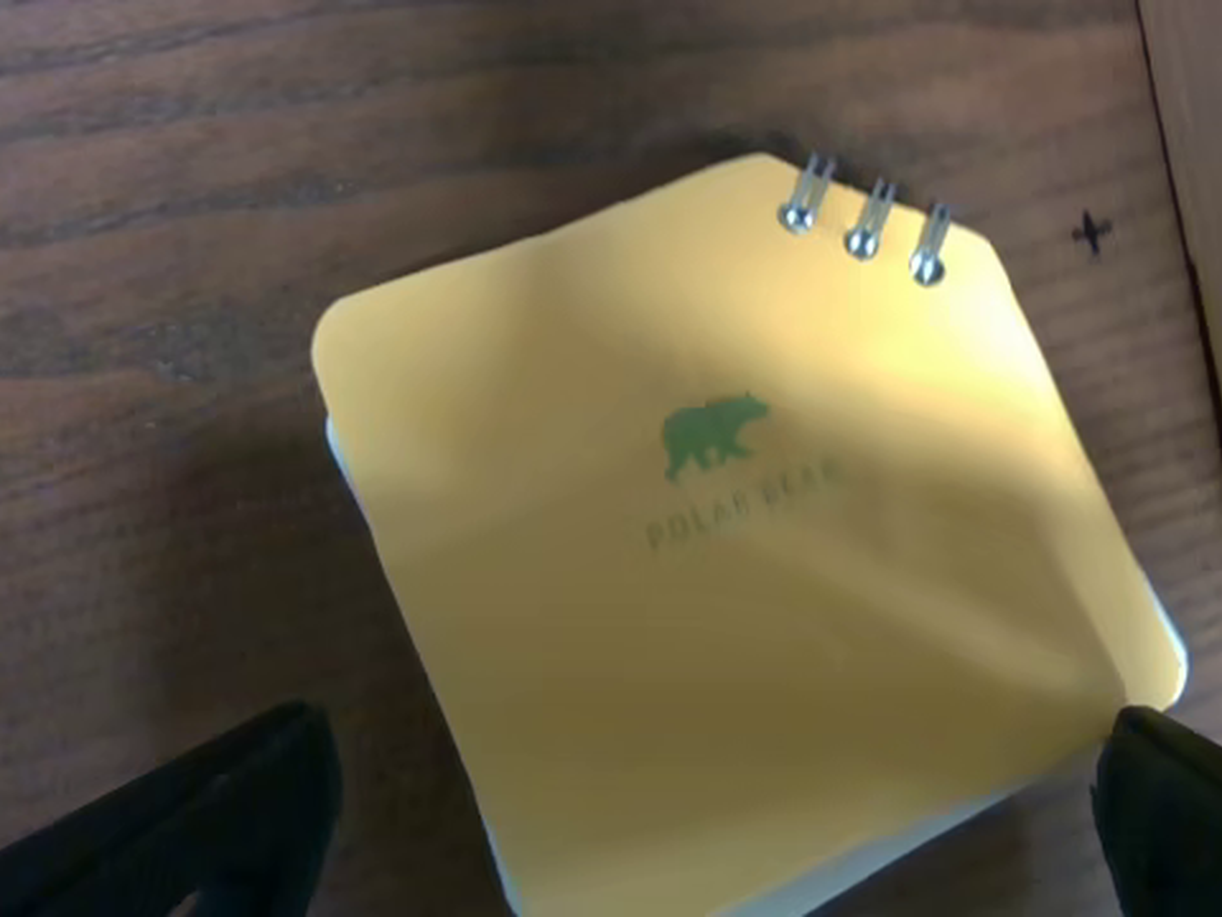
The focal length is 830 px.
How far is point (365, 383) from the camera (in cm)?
11.0
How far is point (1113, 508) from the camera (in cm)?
11.4
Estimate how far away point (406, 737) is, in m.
0.10
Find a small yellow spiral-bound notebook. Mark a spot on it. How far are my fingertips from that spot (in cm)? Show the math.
Where the fingertips would meet: at (703, 752), depth: about 9.5 cm
Small yellow spiral-bound notebook: at (782, 610), depth: about 10.6 cm
Forward = object depth - fingertip depth = 10.6 - 9.5 = 1.1 cm
Right of the fingertips: about 1.0 cm
Down from the fingertips: about -1.5 cm
Total distance = sqrt(forward^2 + right^2 + down^2) = sqrt(1.1^2 + 1.0^2 + (-1.5)^2) = 2.1 cm
